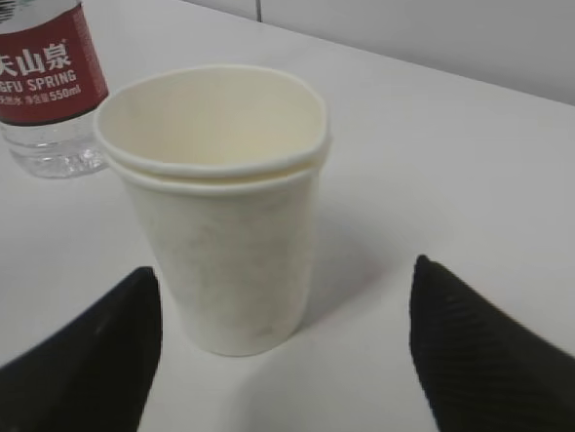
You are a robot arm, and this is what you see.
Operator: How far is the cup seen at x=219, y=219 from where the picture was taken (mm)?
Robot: 141 millimeters
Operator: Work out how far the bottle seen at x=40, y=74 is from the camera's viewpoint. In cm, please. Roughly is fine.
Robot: 24 centimeters
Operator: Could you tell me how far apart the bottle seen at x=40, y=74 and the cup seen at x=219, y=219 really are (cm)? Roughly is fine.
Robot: 16 centimeters
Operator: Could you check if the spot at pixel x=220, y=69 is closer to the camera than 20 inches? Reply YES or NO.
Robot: YES
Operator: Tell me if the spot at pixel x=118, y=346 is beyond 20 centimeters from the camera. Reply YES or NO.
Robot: NO
